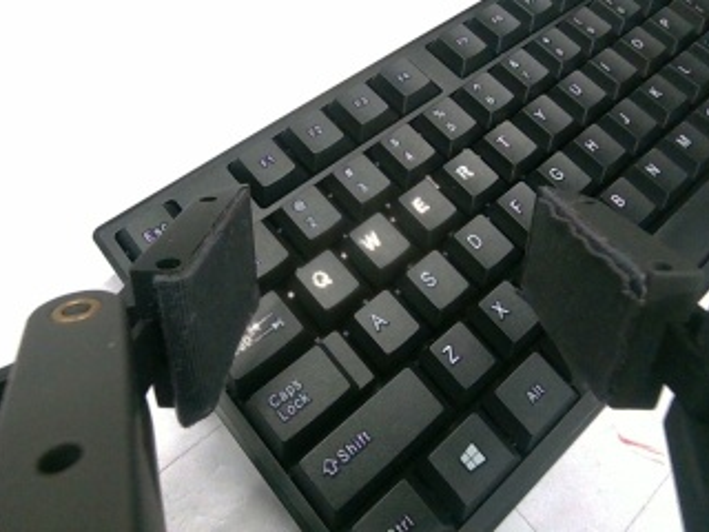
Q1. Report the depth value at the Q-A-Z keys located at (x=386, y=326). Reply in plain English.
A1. Along the camera's viewing axis, the Q-A-Z keys located at (x=386, y=326) is 12.6 centimetres out.

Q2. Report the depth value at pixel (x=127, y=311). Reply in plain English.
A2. Along the camera's viewing axis, pixel (x=127, y=311) is 7.6 centimetres out.

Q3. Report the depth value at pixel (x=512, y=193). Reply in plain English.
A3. Along the camera's viewing axis, pixel (x=512, y=193) is 14.5 centimetres out.

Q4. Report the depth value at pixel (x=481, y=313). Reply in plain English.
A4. Along the camera's viewing axis, pixel (x=481, y=313) is 13.0 centimetres out.

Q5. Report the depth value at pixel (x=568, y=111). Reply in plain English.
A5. Along the camera's viewing axis, pixel (x=568, y=111) is 16.5 centimetres out.

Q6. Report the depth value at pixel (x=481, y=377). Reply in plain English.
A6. Along the camera's viewing axis, pixel (x=481, y=377) is 12.3 centimetres out.

